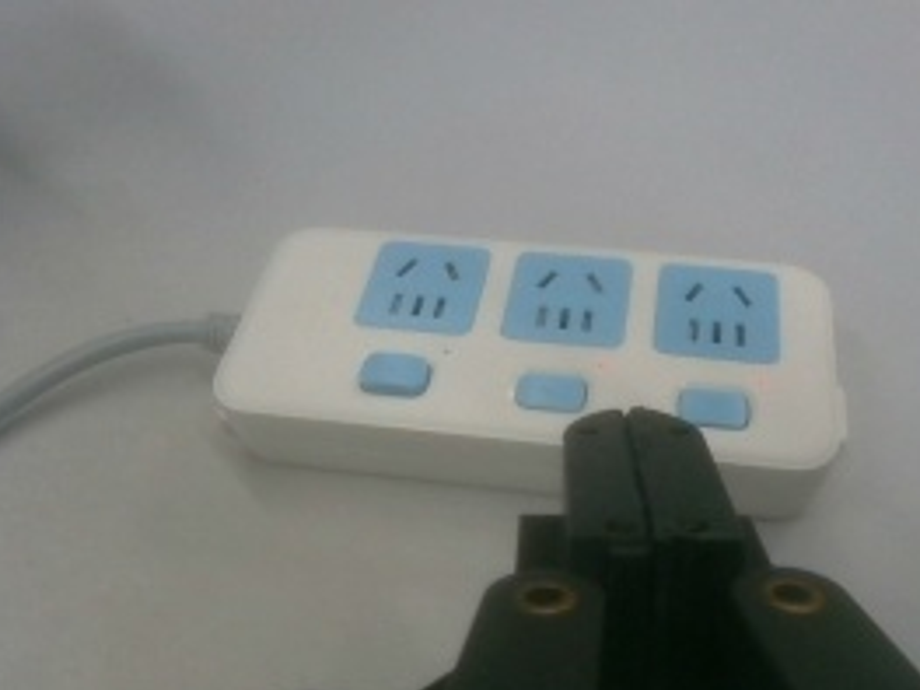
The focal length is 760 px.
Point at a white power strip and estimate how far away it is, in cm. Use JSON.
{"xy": [428, 348], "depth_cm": 20.7}
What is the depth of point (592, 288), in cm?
21.8
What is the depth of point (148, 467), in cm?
22.3
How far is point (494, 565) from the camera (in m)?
0.204
